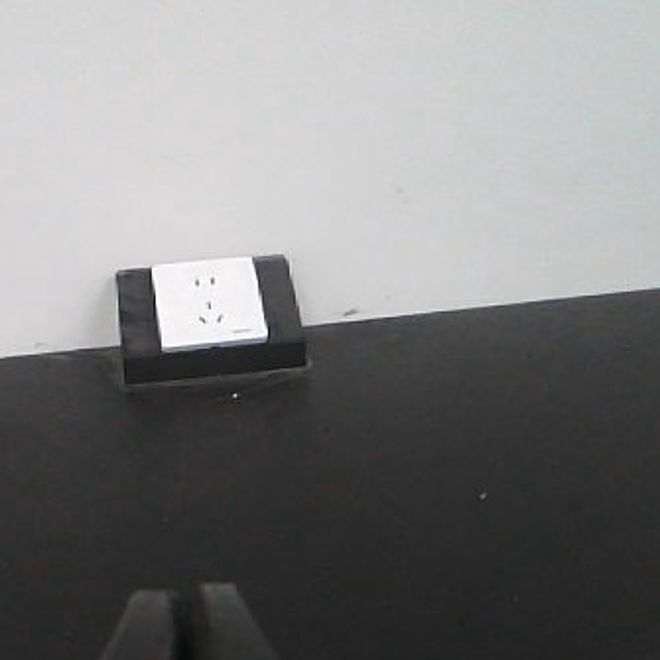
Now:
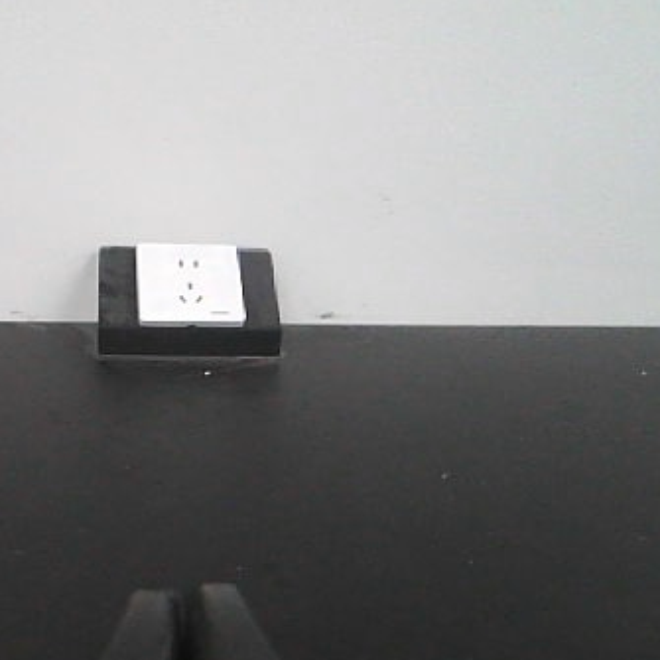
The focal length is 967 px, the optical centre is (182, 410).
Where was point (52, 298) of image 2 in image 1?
[74, 327]
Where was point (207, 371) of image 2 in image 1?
[235, 393]
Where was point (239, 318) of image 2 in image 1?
[261, 333]
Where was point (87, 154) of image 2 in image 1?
[92, 183]
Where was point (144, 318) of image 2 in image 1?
[167, 344]
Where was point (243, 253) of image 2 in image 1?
[259, 262]
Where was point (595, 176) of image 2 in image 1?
[612, 142]
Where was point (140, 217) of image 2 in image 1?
[155, 237]
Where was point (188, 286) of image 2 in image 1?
[207, 306]
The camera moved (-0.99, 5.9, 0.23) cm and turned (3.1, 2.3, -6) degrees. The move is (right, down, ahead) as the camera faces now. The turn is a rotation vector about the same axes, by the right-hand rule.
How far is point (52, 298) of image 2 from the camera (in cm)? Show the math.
Same point in image 1: (74, 327)
Lens distortion: small
With the camera's turn undone = (74, 327) rotated by (-3.1, -2.3, 6) degrees = (42, 366)
Shift in y = 366 - 298 = 68 px
Pixels from centre = 366 - 410 = -44 px
Depth = (focal length · move down - pixels from centre · move ahead) / shift = (967 · 5.9 - (-44) · 0.23) / 68 = (5705.3 - (-10.12)) / 68 = 5715.42 / 68 = 84.1 cm
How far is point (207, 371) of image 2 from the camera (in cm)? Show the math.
Same point in image 1: (235, 393)
Lens distortion: small
With the camera's turn undone = (235, 393) rotated by (-3.1, -2.3, 6) degrees = (195, 449)
Shift in y = 449 - 371 = 78 px
Pixels from centre = 449 - 410 = 39 px
Depth = (focal length · move down - pixels from centre · move ahead) / shift = (967 · 5.9 - 39 · 0.23) / 78 = (5705.3 - 8.97) / 78 = 5696.33 / 78 = 73.0 cm
